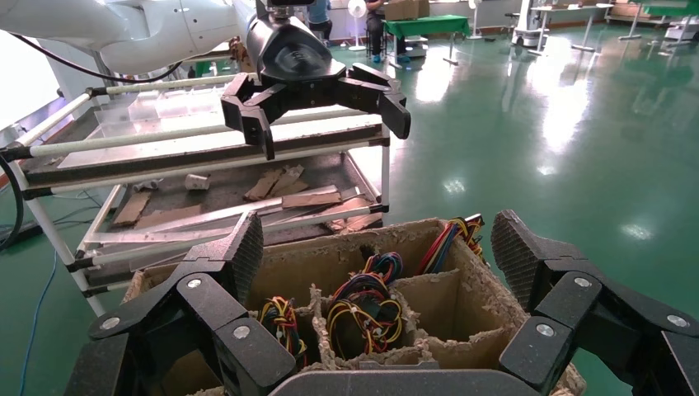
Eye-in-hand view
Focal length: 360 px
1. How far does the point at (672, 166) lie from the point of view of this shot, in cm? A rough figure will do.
263 centimeters
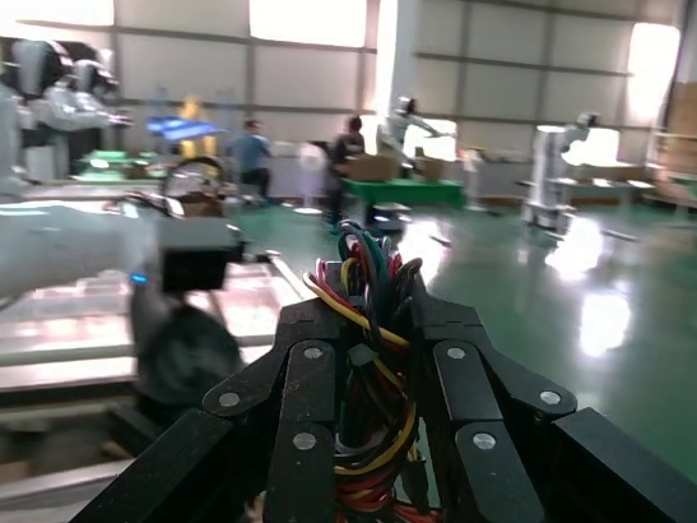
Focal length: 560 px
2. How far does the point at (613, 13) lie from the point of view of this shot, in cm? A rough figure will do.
832 centimeters
